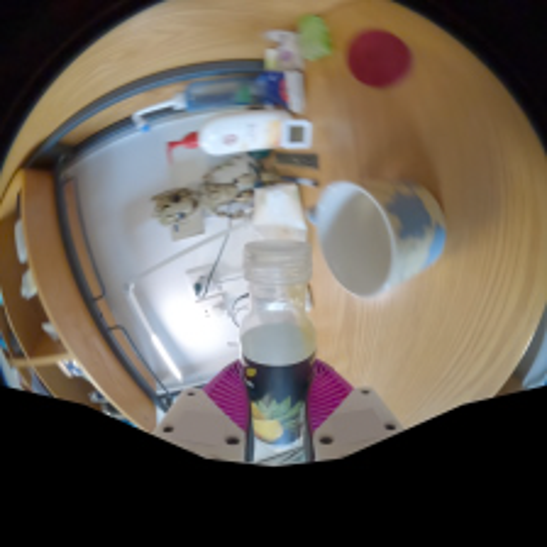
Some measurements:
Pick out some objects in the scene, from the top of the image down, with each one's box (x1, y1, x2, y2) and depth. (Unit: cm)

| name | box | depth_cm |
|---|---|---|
| white bottle | [178, 110, 291, 156] | 26.6 |
| white and blue mug | [310, 181, 447, 298] | 16.3 |

